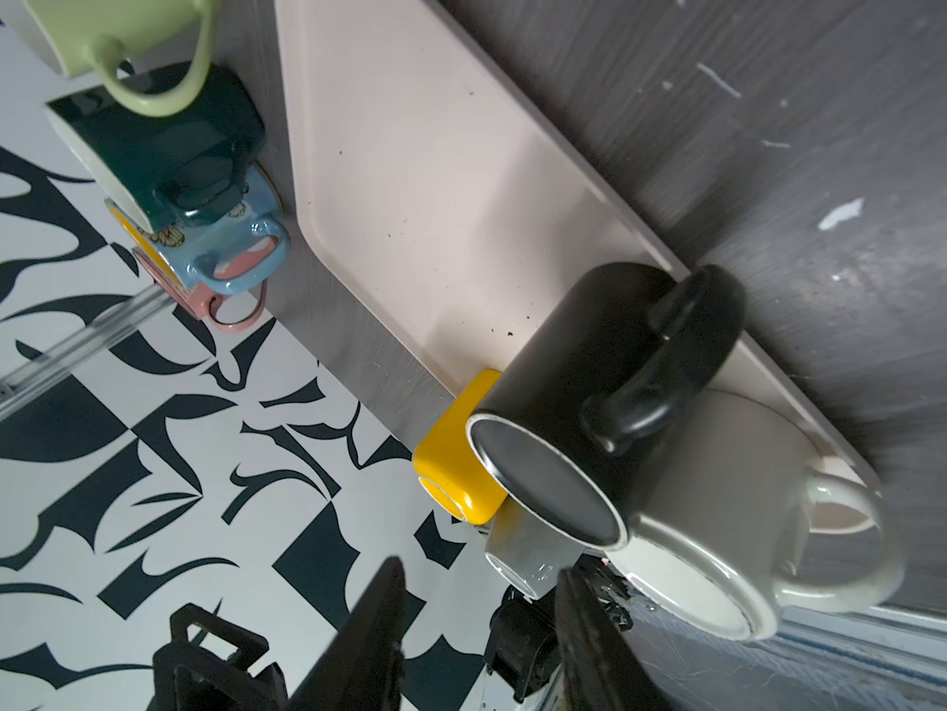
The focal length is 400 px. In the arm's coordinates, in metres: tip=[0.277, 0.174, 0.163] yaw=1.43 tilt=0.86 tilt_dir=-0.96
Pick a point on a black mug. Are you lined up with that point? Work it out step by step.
Black mug: at (584, 369)
Where the gripper would land if lowered vertically: (675, 298)
Error right in the picture ≈ -0.014 m
Error up in the picture ≈ -0.024 m
Picture right, in the arm's axes = (cos(yaw), sin(yaw)) = (cos(1.43), sin(1.43)) = (0.140, 0.990)
Picture up, in the arm's axes = (-sin(yaw), cos(yaw)) = (-0.990, 0.140)
Move = error right · picture right + error up · picture up = -0.014 · (0.140, 0.990) + (-0.024) · (-0.990, 0.140) = (0.022, -0.017) m
Goal = tip + move = (0.277, 0.174) + (0.022, -0.017) = (0.299, 0.157) m
Distance to move = √(0.022² + (-0.017)²) = 0.028 m
Lined up (within 0.02 m)? 0.028 ≥ 0.02, so no
